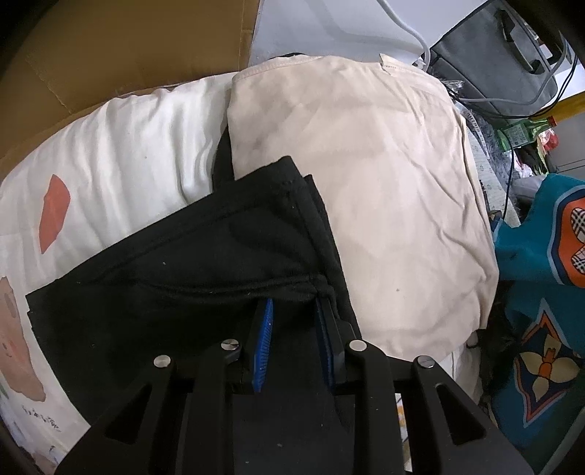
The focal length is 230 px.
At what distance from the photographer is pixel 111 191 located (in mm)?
143

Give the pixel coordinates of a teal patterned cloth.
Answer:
(548, 255)

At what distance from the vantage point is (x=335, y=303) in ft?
0.419

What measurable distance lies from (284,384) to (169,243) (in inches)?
4.71

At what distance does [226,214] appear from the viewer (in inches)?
4.82

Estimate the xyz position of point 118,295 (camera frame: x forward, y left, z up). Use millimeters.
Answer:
(123, 124, -36)

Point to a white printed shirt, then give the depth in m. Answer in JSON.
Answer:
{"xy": [109, 154], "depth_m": 0.141}

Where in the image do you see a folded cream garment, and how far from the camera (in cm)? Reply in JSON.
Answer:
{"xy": [365, 182], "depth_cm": 14.7}

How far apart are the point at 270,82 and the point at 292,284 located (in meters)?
0.145

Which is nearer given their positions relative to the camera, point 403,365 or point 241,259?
point 403,365

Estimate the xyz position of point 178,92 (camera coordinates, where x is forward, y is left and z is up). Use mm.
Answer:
(154, 106, 142)

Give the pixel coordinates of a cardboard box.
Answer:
(128,44)

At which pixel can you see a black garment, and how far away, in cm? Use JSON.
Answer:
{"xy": [182, 274], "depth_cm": 12.4}

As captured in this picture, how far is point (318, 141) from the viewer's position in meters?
0.138

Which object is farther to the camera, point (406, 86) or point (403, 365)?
point (406, 86)

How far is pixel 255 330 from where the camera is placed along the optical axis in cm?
9.2

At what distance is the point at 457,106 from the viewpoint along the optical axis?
278 millimetres

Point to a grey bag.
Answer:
(501, 48)

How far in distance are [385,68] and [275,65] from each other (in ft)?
0.358

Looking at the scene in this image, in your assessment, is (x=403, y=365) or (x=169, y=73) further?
(x=169, y=73)

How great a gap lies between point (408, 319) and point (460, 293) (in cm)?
7.2

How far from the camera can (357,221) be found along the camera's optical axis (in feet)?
0.485

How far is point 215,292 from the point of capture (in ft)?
0.410
